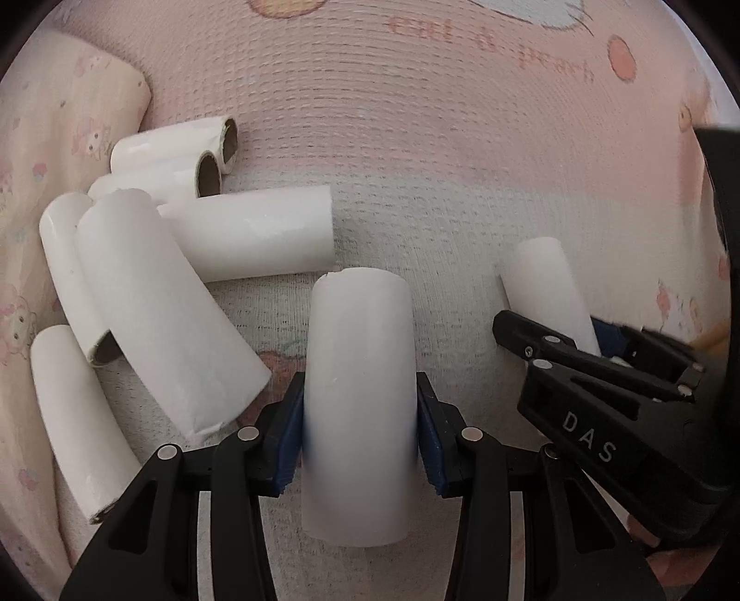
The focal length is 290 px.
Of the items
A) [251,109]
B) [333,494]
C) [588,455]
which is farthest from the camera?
[251,109]

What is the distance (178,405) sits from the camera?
8.5 cm

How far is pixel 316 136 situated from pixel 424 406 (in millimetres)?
176

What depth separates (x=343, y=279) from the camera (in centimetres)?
10.9

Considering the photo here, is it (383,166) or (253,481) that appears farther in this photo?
(383,166)

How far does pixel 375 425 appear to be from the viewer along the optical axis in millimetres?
87

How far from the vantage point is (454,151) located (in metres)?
0.18

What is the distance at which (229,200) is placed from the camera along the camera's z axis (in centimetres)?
11.6

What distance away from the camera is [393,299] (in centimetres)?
10.9

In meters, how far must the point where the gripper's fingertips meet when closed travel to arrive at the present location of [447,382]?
0.05

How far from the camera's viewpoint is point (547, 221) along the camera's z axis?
0.19 m

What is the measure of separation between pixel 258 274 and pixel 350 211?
68 mm

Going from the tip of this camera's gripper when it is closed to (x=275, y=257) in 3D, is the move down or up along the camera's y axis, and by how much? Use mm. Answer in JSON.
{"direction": "up", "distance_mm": 60}

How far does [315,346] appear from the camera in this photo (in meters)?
0.10

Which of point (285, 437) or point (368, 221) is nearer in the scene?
point (285, 437)

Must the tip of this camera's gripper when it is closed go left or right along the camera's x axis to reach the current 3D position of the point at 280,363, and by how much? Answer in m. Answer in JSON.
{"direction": "left", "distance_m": 0.042}

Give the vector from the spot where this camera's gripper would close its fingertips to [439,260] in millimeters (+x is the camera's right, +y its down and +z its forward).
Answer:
(44, -65, 34)

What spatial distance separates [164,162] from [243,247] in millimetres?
84

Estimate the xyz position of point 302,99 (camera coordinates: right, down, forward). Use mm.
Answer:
(-45, -150, 157)

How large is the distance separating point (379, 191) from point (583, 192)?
0.22 m

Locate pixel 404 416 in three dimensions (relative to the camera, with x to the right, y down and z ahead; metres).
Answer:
(0.013, 0.036, 0.092)

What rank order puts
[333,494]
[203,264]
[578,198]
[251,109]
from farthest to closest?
1. [578,198]
2. [251,109]
3. [203,264]
4. [333,494]

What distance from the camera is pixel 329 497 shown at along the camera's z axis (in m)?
0.08

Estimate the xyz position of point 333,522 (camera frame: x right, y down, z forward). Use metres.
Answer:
(-0.011, 0.072, 0.076)

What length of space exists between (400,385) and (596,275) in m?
0.22

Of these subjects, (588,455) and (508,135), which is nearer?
(588,455)

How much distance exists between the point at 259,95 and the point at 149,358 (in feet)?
0.62
